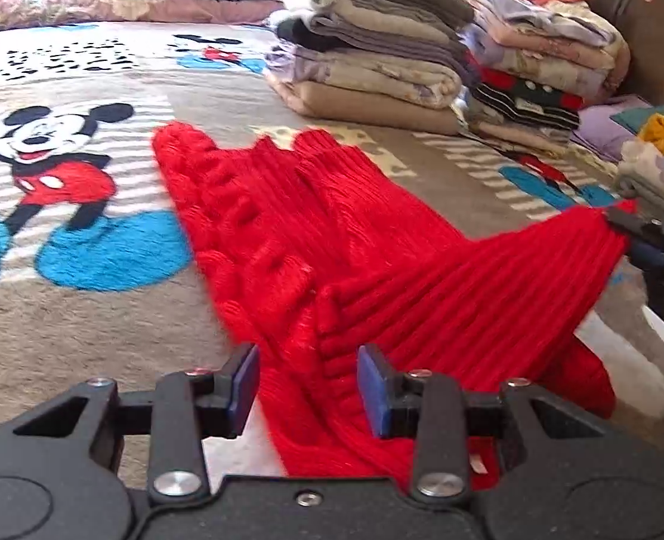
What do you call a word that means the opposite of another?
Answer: An antonym
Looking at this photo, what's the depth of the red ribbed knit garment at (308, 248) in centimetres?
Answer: 26.7
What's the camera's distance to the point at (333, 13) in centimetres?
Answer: 46.4
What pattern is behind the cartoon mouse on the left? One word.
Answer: Stripes
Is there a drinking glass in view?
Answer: No, there is no drinking glass in view.
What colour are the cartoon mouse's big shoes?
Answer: The cartoon mouse's big shoes are blue.
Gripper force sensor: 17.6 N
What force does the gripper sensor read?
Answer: 17.6 N
